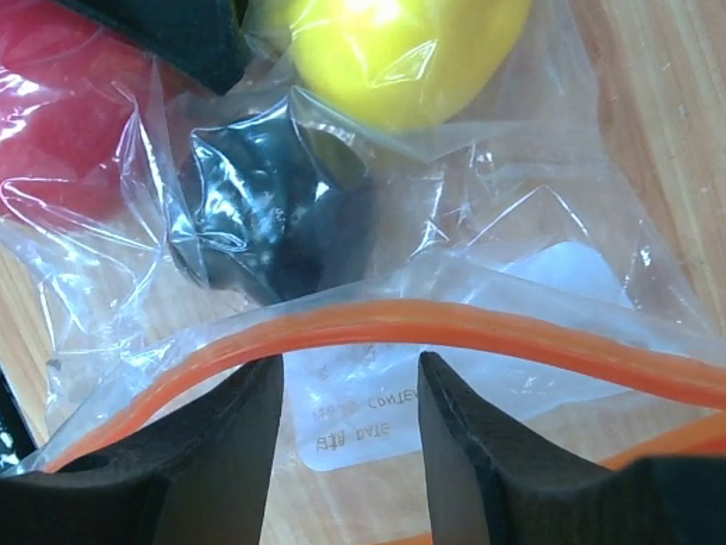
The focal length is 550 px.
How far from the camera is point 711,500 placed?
0.031 meters

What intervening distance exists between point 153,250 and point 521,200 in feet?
0.451

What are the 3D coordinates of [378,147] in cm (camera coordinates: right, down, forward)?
(0.5, -4.2, 18.6)

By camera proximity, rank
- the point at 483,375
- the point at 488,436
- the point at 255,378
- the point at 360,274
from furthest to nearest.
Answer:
the point at 483,375 → the point at 360,274 → the point at 255,378 → the point at 488,436

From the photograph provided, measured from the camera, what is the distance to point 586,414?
0.199 meters

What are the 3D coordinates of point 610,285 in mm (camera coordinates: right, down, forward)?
(88, 5, 192)

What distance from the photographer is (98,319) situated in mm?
220

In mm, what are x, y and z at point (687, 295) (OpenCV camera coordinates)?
(115, 8, 189)

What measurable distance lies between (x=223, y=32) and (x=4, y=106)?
65 mm

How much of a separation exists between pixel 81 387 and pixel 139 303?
0.162ft

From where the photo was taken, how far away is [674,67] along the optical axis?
18.1 centimetres

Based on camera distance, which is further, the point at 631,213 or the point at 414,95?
the point at 631,213

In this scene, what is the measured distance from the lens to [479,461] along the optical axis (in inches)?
2.93

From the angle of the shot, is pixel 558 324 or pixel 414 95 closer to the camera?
pixel 414 95

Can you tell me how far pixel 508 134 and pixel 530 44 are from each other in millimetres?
31

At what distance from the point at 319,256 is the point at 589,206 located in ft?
0.329

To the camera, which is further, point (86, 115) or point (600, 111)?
point (600, 111)

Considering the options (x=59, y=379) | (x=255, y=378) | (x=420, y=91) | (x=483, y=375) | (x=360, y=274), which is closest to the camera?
(x=255, y=378)

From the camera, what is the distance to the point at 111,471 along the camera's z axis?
6.9cm

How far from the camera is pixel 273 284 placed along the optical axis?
153mm

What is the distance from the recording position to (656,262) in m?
0.189

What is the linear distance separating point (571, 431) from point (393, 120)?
0.438ft

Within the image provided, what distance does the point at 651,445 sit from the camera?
19.5 cm
